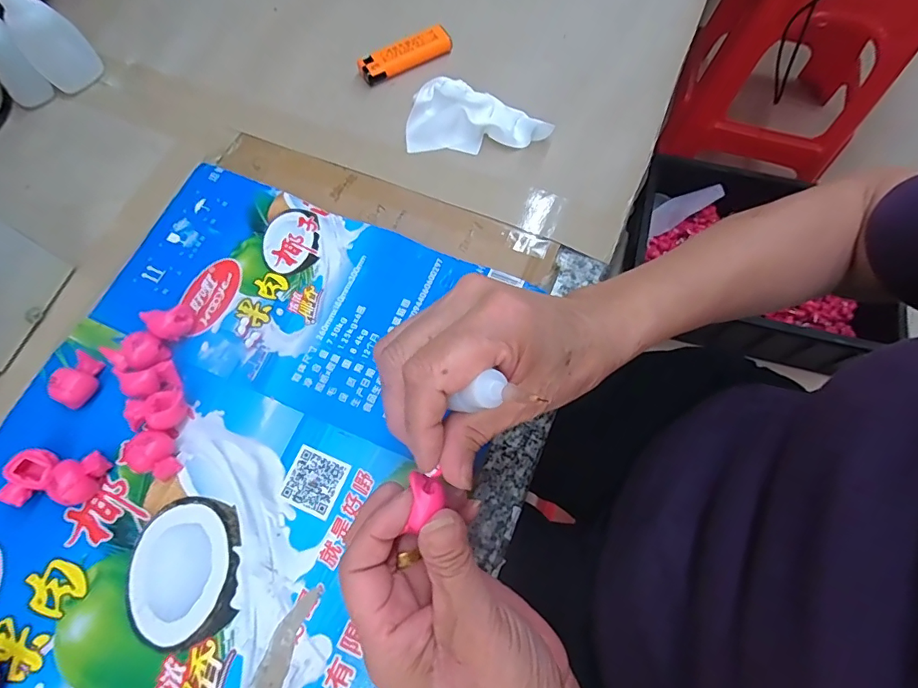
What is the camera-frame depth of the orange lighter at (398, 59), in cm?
41.7
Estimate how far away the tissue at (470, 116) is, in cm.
38.1
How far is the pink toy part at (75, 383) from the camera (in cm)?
31.3
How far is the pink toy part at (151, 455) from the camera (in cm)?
29.9
